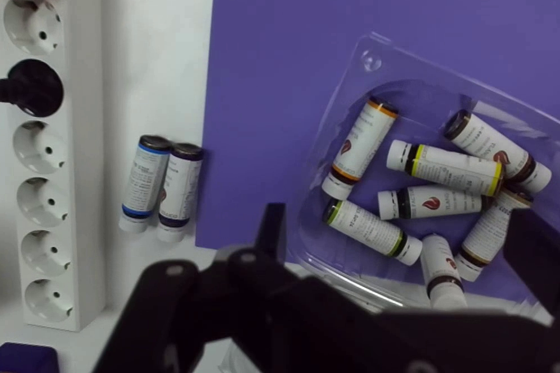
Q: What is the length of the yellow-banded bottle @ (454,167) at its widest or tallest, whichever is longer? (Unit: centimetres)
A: I'd guess 7.8 cm.
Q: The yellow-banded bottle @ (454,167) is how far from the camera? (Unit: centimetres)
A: The camera is 28.1 cm from the yellow-banded bottle @ (454,167).
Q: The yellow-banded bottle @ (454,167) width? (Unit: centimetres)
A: About 2.3 cm across.
